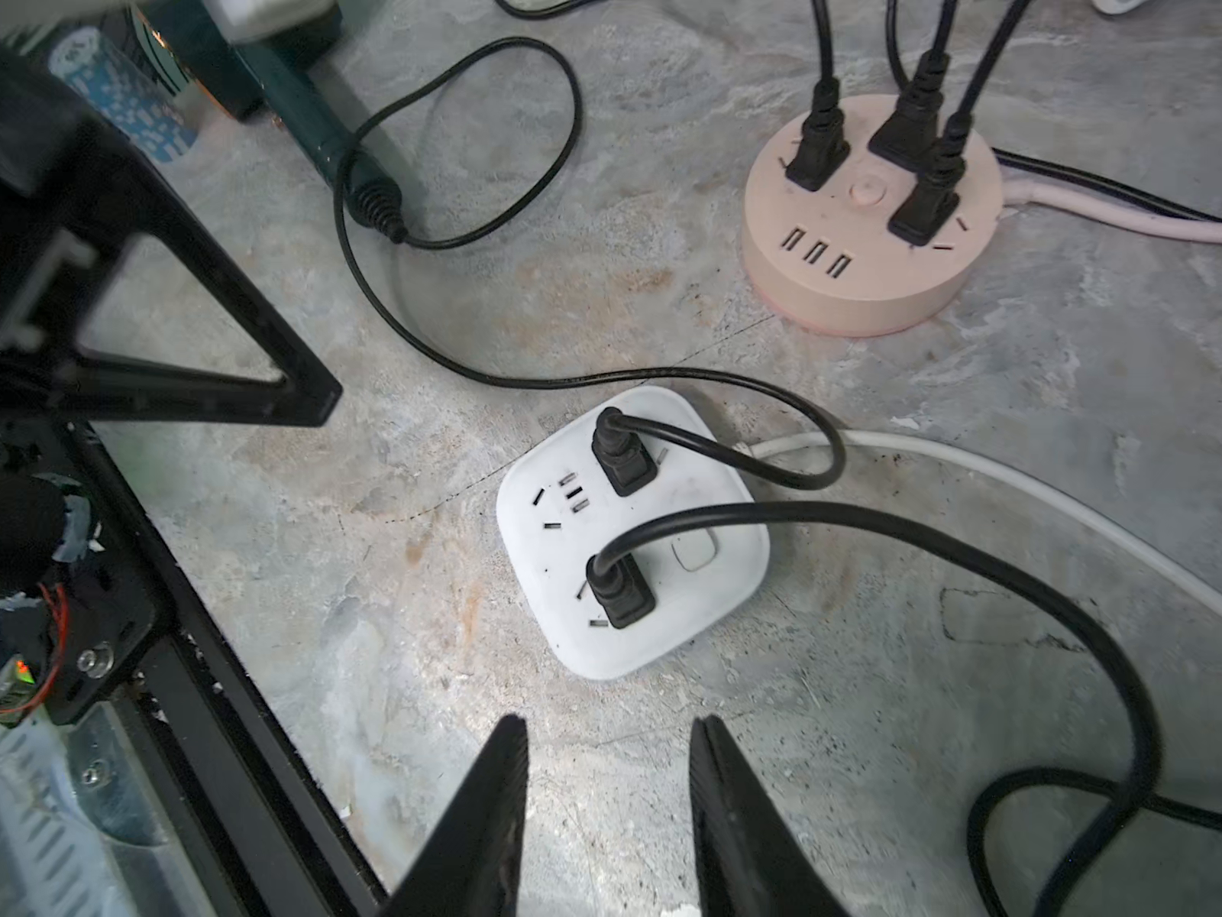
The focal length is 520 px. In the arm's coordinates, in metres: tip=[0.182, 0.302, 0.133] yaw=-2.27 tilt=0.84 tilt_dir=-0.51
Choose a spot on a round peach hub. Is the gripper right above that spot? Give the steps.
Round peach hub: at (872, 222)
Going straight down, the gripper lands at: (666, 700)
Error right in the image ≈ 0.101 m
Error up in the image ≈ 0.186 m
Image right, in the arm's axes = (cos(yaw), sin(yaw)) = (cos(-2.27), sin(-2.27)) = (-0.644, -0.765)
Image up, in the arm's axes = (-sin(yaw), cos(yaw)) = (0.765, -0.644)
Move = error right × image right + error up × image up = 0.101 × (-0.644, -0.765) + 0.186 × (0.765, -0.644) = (0.077, -0.197) m
Target = tip + move = (0.182, 0.302) + (0.077, -0.197) = (0.259, 0.105) m
Distance to move = √(0.077² + (-0.197)²) = 0.212 m
Lined up (within 0.02 m)? 0.212 ≥ 0.02, so no
